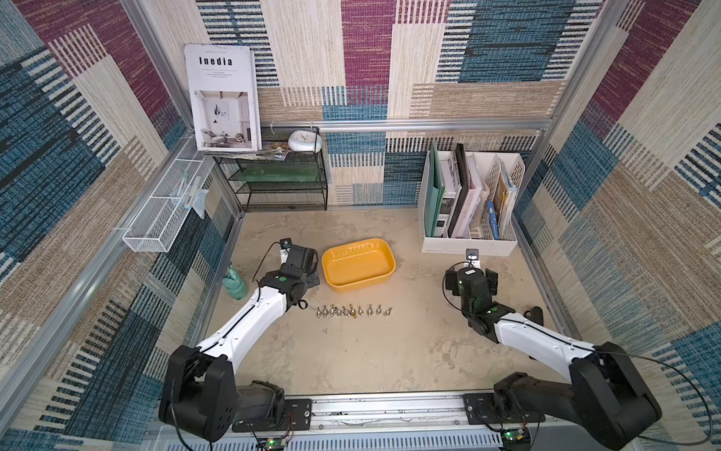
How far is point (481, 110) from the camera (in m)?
0.949
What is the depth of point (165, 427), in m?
0.735
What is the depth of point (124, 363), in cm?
67.5
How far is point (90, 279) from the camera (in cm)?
56.1
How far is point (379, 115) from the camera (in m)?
0.954
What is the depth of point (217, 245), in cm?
112.0
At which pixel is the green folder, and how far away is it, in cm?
(435, 191), 84.9 cm
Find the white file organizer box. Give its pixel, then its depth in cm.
(467, 200), 88.1 cm
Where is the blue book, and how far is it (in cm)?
(493, 217), 96.8 cm
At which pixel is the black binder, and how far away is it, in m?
(459, 149), 0.970 m
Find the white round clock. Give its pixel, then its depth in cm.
(298, 139), 91.3 cm
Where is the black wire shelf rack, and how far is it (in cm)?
(258, 178), 93.9 cm
